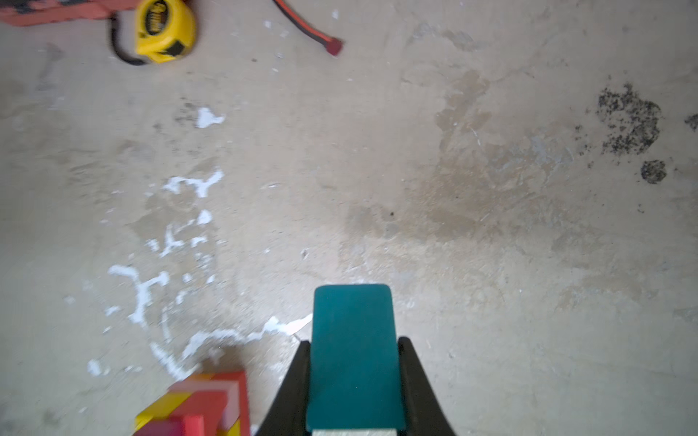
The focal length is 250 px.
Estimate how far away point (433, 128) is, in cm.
22.7
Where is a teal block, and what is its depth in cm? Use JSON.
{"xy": [354, 364], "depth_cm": 8.0}
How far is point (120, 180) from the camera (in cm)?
26.9
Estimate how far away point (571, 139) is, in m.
0.210
